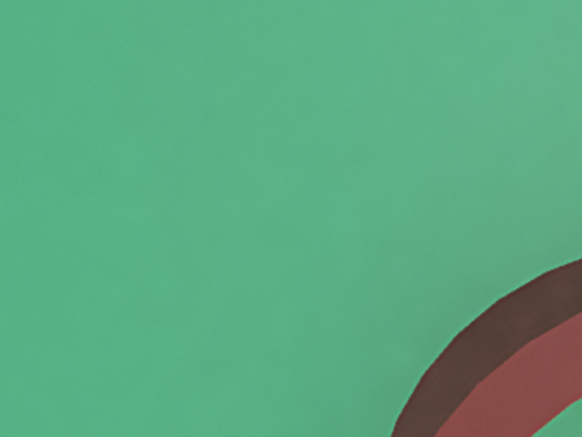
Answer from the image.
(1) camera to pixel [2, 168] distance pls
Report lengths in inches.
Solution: 6.1in
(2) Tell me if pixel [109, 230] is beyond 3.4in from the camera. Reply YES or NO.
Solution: YES
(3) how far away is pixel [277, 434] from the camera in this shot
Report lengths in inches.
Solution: 6.3in
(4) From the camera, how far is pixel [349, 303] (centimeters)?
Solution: 15.7cm
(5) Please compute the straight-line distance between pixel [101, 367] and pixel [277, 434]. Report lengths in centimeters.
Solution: 3.0cm
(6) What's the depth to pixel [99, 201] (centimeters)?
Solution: 15.6cm
